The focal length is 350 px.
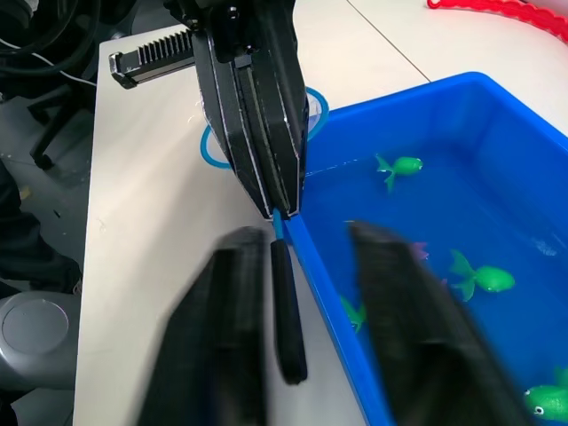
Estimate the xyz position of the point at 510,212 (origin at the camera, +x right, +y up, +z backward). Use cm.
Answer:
(18.1, -0.3, -27.2)

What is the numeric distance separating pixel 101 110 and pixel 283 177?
434 mm

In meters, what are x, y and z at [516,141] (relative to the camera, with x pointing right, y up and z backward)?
(0.179, 0.052, -0.263)

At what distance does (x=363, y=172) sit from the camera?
0.31 m

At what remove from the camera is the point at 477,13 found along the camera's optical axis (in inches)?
20.49

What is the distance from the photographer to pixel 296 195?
0.11m

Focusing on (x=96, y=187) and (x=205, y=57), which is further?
(x=96, y=187)

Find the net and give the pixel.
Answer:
(286, 257)

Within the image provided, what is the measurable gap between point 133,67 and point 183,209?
0.652ft

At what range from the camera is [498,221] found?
0.880 ft

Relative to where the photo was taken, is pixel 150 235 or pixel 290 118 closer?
pixel 290 118

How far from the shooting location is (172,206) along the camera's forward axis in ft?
1.10

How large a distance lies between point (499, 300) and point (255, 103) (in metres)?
0.21

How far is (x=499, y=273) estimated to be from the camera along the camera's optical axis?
23.5cm

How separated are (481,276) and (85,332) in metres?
0.29

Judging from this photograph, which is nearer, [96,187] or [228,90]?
[228,90]

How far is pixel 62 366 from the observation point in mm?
328

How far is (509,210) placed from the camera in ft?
0.90
